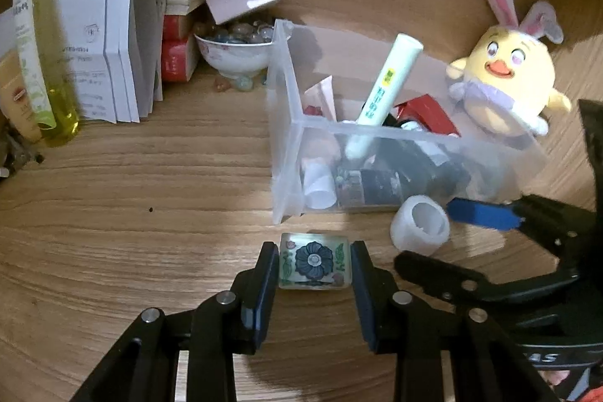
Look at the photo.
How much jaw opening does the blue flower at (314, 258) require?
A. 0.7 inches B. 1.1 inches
A.
